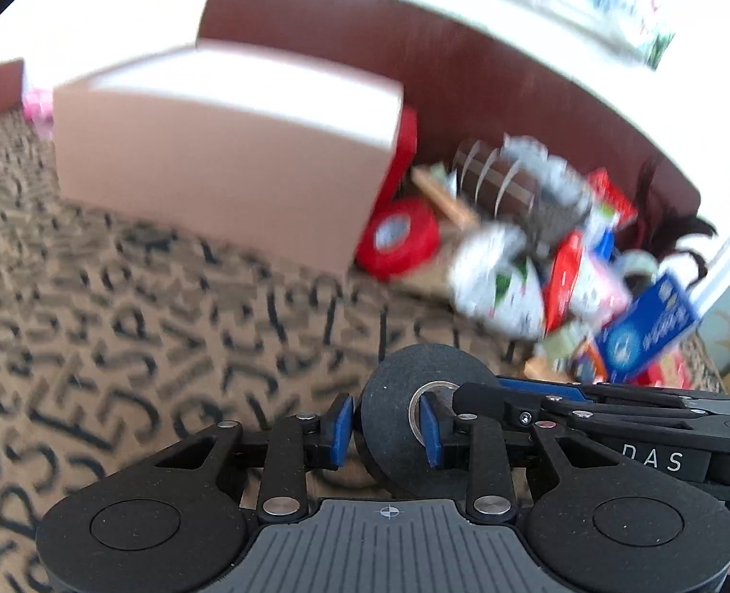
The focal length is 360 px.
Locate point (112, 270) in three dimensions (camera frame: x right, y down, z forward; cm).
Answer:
(-19.3, -2.3, 22.4)

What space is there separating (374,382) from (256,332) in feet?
0.362

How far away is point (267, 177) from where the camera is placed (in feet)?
0.771

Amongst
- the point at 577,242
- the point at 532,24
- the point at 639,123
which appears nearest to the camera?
the point at 577,242

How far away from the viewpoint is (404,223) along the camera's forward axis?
0.996ft

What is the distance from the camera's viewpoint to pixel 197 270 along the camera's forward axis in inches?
9.91

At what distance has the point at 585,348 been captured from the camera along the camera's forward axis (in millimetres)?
287

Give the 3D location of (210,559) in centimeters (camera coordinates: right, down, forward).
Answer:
(-2.6, 4.2, 4.3)

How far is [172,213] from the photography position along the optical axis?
26.1cm

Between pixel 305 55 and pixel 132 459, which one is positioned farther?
pixel 305 55

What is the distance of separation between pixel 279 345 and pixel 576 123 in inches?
19.30

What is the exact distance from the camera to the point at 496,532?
1.94 inches

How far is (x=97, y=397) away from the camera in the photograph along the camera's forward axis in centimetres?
15.7

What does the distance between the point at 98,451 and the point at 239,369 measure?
0.102m

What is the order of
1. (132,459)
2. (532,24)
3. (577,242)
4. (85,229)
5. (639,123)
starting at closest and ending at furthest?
(132,459) < (85,229) < (577,242) < (532,24) < (639,123)

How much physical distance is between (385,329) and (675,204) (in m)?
0.582

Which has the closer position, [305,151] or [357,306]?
[305,151]

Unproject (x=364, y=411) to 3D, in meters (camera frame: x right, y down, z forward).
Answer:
(0.000, 0.047, 0.142)

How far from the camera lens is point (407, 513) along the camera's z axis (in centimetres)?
5.8

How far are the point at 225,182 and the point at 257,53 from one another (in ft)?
0.947

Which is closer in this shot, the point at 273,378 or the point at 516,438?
the point at 516,438

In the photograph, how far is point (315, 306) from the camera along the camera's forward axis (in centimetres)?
26.4

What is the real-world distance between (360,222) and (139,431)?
7.79 inches
